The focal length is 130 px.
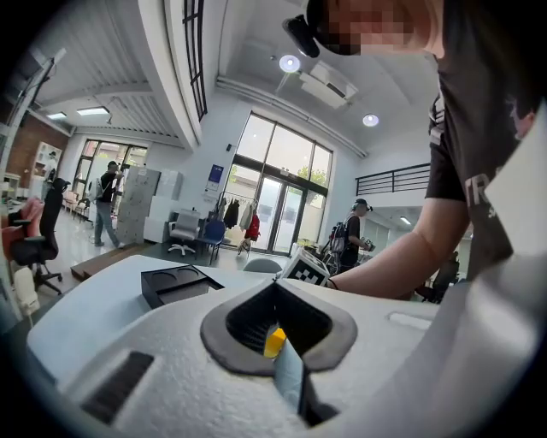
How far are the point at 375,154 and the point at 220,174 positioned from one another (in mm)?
5769

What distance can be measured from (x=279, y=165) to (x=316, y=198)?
1.825m

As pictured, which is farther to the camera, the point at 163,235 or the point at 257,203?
the point at 257,203

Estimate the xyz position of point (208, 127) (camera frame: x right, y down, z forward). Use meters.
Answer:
(-1.839, -2.556, 3.014)

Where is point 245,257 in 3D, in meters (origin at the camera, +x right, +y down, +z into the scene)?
(-0.725, 1.053, 3.230)

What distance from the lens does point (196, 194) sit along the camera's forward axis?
3.007 metres

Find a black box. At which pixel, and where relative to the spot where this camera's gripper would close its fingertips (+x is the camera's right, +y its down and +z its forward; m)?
(175,284), offset (-0.312, 0.158, 0.207)

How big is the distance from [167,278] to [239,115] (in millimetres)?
4515

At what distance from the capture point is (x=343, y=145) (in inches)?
183.78

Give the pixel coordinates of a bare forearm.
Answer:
(402, 260)

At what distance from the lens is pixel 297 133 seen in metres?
4.245

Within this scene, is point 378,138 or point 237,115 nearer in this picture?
point 237,115

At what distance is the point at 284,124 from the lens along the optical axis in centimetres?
403.9

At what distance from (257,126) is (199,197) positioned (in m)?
2.932

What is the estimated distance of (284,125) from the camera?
13.342 feet

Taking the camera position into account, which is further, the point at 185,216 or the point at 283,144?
the point at 283,144

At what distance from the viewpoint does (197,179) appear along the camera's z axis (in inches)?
118.04

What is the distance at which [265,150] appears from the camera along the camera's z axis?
12.651 ft

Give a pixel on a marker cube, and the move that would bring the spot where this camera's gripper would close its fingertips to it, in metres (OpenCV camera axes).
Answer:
(306, 268), offset (0.048, 0.035, 0.098)

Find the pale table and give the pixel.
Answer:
(85, 308)

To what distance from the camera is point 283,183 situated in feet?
13.641
